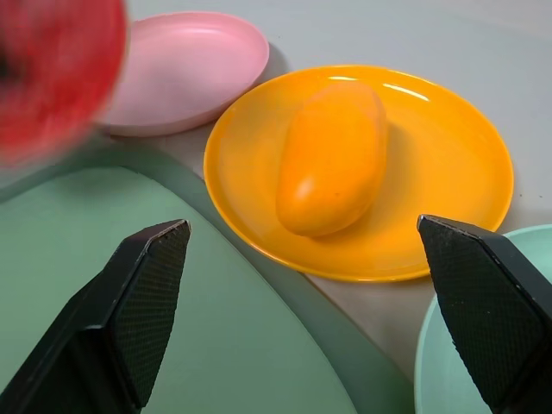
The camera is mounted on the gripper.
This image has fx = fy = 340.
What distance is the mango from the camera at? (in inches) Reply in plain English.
The depth of the mango is 7.1 inches.
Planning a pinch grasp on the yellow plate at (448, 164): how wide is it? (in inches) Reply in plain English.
The yellow plate at (448, 164) is roughly 7.4 inches across.
